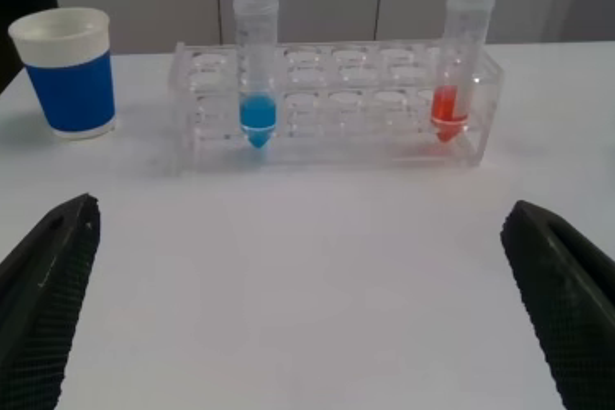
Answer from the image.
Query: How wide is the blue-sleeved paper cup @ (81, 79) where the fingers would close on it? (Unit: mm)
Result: 63
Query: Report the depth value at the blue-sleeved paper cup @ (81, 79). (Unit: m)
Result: 0.426
